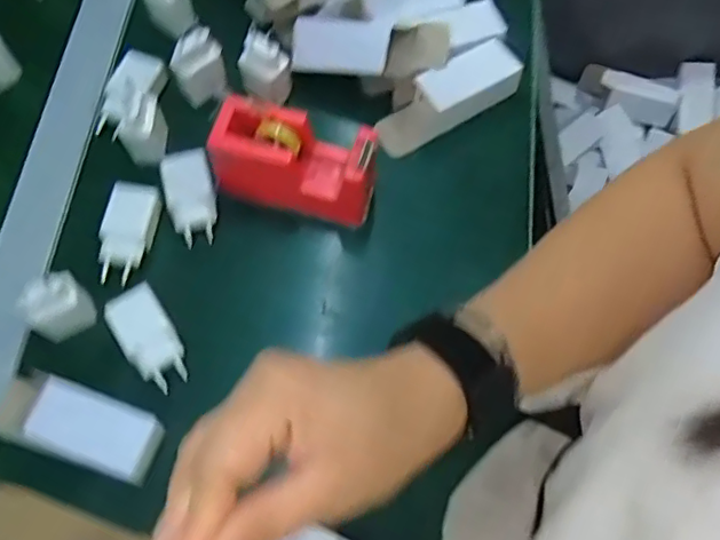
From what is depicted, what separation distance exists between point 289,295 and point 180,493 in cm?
30.5

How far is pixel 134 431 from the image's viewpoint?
45.6cm

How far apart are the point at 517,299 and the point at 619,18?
77.2 centimetres

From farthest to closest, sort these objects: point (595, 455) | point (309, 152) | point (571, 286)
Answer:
point (309, 152), point (571, 286), point (595, 455)

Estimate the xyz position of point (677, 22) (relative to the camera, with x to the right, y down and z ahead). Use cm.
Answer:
(43.9, -34.4, 92.0)

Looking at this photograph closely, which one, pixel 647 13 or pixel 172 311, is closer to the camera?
pixel 172 311

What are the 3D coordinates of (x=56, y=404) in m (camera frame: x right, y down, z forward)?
(-0.220, 0.098, 0.454)

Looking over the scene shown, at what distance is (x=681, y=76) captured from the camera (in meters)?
0.957

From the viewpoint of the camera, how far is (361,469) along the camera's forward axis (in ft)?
0.756

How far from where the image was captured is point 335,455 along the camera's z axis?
0.230 m

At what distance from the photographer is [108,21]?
0.622 metres

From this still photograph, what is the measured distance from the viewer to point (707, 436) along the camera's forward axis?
18.2 centimetres

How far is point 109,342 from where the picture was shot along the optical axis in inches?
19.35

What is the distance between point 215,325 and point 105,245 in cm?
11.5

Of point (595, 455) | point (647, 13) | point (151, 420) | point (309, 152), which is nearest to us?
point (595, 455)

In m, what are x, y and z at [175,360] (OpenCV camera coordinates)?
(-0.143, 0.071, 0.490)

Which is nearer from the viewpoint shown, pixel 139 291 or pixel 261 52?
pixel 139 291

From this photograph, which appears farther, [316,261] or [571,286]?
[316,261]

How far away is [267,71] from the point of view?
0.553 metres

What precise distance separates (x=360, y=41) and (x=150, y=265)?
0.891ft

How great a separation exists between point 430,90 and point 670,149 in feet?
0.918

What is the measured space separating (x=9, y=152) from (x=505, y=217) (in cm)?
62.6

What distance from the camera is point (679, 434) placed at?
0.187m
